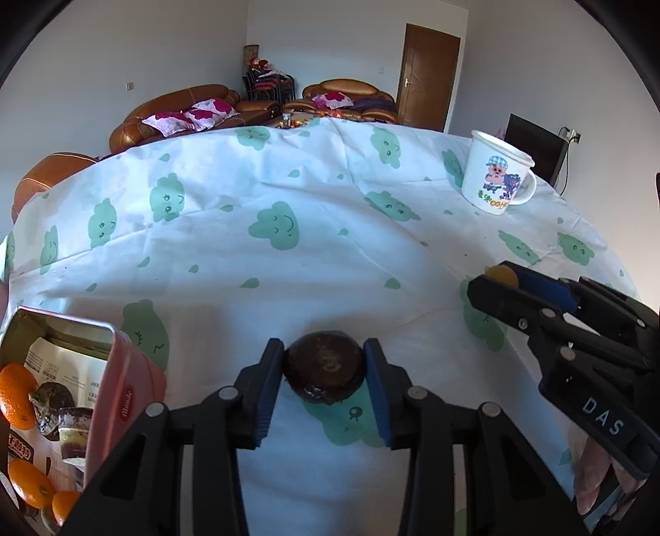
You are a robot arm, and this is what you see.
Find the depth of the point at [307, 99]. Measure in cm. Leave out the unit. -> 290.6
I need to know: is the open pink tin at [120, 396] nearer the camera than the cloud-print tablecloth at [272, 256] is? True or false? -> true
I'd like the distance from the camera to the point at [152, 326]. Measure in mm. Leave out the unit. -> 138
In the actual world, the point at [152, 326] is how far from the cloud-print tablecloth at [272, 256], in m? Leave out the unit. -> 0.105
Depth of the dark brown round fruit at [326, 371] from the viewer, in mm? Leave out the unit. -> 103
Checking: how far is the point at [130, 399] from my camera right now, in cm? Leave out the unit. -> 8.1
